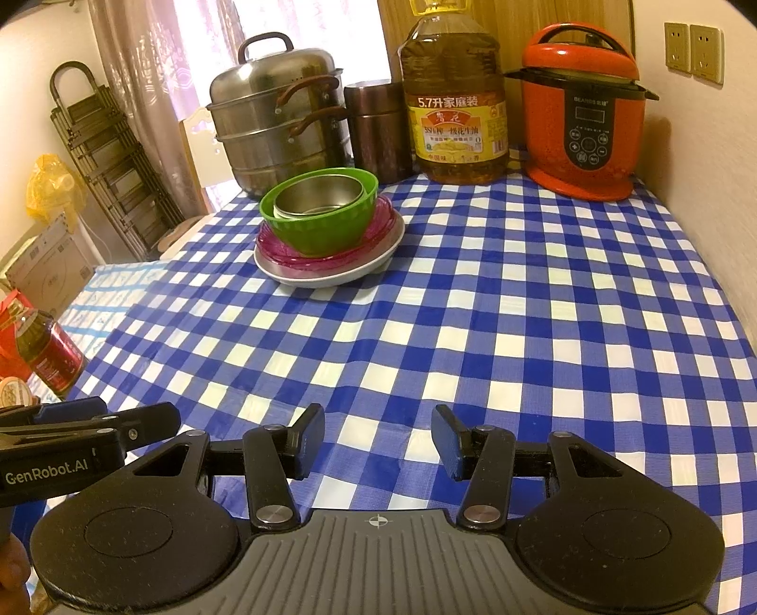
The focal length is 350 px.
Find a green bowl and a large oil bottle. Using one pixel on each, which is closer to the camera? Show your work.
Green bowl: at (327, 233), depth ≈ 38.0 cm
Large oil bottle: at (453, 80), depth ≈ 42.5 cm
Compare the depths: 38.0 < 42.5
Closer to the camera: green bowl
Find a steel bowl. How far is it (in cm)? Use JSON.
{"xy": [313, 195], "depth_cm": 46.1}
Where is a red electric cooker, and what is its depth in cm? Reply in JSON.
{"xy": [585, 99], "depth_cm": 35.1}
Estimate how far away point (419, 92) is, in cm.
46.7
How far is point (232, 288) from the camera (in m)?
0.457
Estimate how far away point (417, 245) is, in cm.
45.2
